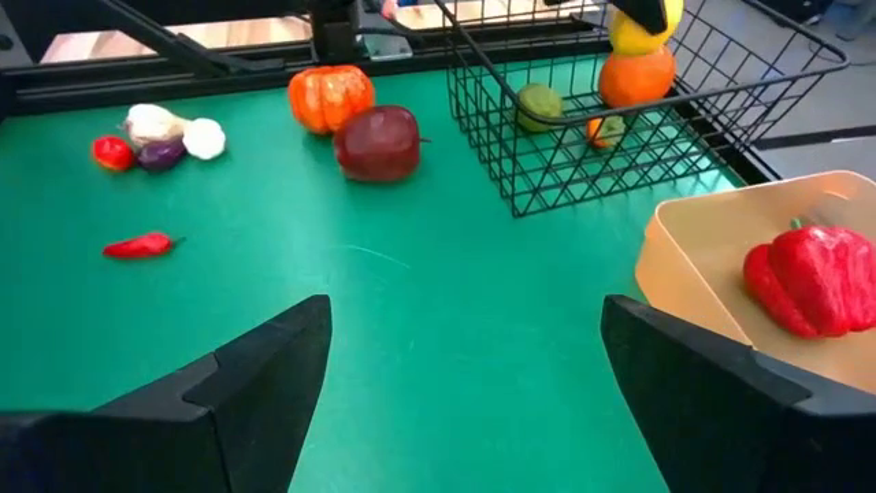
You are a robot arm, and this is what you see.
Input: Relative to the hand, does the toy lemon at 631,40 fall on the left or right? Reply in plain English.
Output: In this image, the toy lemon at 631,40 sits on the gripper's right.
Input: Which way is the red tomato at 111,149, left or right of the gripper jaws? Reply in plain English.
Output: Relative to the gripper, the red tomato at 111,149 is on the left.
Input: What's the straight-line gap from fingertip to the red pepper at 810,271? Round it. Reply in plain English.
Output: From the end effector fingertips to the red pepper at 810,271 it is 0.30 metres.
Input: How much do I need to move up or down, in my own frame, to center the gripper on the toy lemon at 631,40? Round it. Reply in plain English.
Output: In the gripper's frame, the toy lemon at 631,40 sits relative to its pointing line, up or down, at 0.09 metres up.
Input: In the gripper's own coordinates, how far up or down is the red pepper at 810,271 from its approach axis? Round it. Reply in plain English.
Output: The gripper's vertical error to the red pepper at 810,271, expressed in its own frame, is 0.07 metres down.
